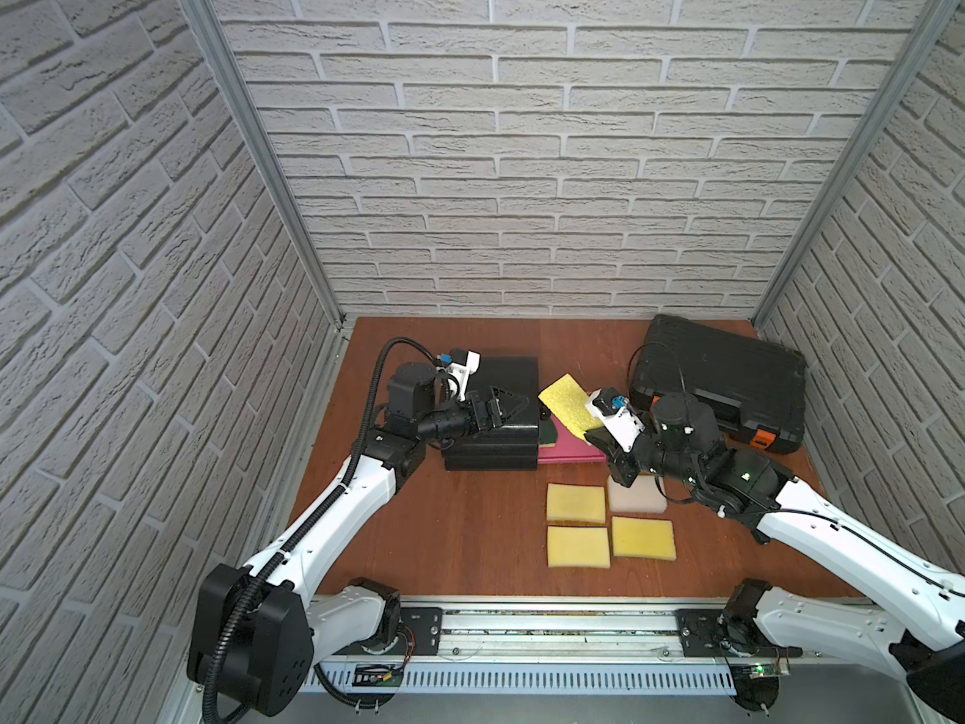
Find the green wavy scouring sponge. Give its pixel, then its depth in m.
(547, 438), 0.961 m
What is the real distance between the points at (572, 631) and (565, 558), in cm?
11.6
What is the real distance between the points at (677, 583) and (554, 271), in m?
0.76
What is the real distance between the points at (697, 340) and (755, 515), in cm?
66.4
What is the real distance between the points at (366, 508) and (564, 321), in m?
0.83
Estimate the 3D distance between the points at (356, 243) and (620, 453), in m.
0.83
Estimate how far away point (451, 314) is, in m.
1.27
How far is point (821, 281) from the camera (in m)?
1.02
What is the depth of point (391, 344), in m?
0.65
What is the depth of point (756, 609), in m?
0.64
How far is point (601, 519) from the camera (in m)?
0.87
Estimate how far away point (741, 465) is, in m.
0.53
